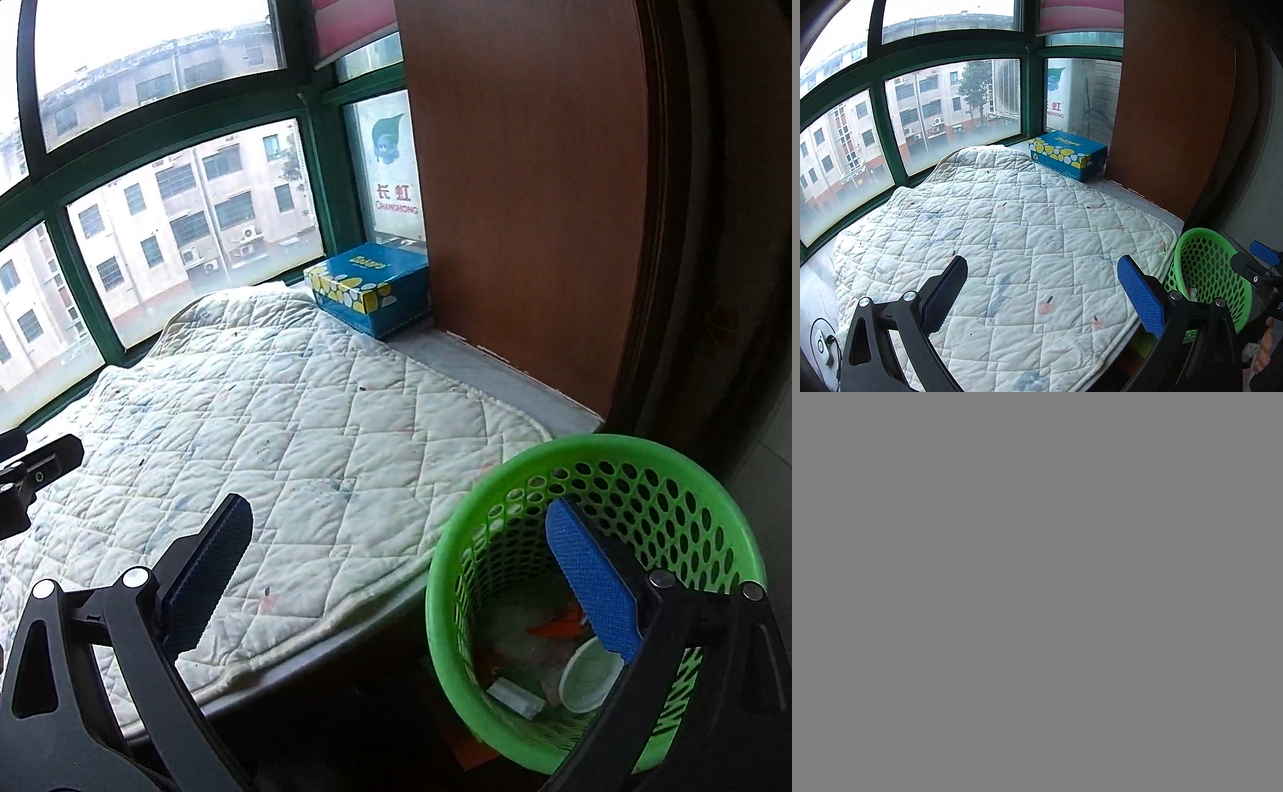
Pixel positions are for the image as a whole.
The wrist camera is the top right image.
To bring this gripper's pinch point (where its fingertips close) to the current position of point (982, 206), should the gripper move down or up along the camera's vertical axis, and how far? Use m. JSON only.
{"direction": "up", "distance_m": 0.032}

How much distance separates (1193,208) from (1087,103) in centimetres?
87.7

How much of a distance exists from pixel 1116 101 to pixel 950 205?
1140 millimetres

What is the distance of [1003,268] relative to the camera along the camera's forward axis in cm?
32.9

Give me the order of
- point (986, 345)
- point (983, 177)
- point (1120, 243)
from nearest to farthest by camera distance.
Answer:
point (986, 345), point (1120, 243), point (983, 177)

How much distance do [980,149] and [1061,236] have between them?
18.20 inches

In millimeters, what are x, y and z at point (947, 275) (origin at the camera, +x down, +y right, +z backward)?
(38, -50, -85)

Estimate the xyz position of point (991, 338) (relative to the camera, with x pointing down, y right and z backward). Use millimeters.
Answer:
(207, -77, -225)

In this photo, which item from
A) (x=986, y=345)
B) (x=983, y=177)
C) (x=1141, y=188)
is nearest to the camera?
(x=986, y=345)

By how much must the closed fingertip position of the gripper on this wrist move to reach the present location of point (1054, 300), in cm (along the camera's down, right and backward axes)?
(12.3, 2.2, -15.0)

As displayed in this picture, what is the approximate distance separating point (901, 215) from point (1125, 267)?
0.56 meters

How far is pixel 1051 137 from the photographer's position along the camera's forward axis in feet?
2.07

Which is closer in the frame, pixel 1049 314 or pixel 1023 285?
pixel 1049 314

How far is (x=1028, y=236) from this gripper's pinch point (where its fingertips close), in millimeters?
264

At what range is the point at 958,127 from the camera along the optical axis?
634mm

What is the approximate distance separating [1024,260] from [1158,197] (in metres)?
0.40

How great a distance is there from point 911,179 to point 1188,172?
2.869 ft

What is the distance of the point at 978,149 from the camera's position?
650mm

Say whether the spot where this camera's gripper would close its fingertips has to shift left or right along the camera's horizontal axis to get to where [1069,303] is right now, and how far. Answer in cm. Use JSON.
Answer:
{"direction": "right", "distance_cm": 4.8}

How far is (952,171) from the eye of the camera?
0.58 meters

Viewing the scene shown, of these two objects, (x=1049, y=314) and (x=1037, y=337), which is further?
(x=1049, y=314)

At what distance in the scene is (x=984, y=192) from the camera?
0.51 metres

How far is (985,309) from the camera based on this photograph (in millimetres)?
264

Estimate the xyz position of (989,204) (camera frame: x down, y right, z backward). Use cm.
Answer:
(-0.2, -13.5, -47.1)

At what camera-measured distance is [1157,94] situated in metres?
0.32

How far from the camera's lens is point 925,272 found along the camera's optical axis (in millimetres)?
307

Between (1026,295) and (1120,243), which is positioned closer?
(1026,295)
